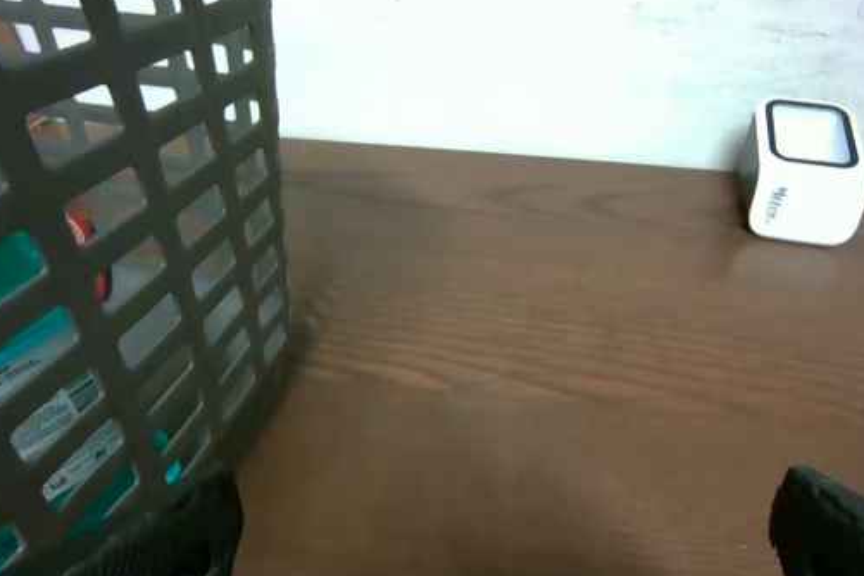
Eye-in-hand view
(1) gripper cam: up or down to line up with the grey basket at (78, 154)?
Solution: Up
(2) Tell me if the grey basket is further right than the fingers.
Solution: No
(3) What is the remaining forward travel for the fingers to reach the grey basket, in cm? No need to be exact.
Solution: 7 cm
